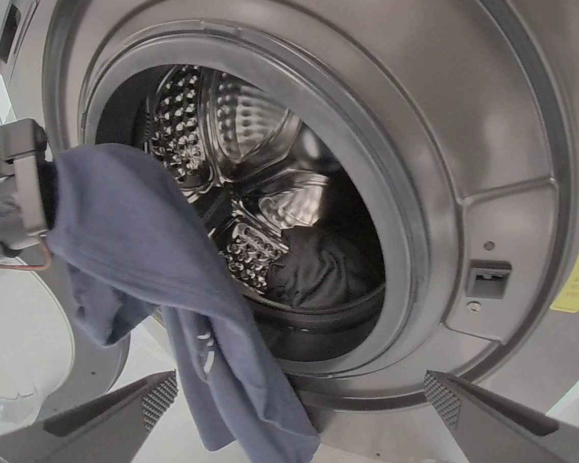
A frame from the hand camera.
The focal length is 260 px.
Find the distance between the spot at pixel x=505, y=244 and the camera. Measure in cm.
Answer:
10.4
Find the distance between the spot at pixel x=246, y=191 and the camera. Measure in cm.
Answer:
54.4
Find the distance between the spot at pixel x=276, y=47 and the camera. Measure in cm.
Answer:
10.2
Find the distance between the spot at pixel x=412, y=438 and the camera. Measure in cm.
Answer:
25.2
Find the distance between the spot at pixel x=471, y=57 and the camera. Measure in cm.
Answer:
7.3
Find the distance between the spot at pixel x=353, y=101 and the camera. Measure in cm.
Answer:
10.3
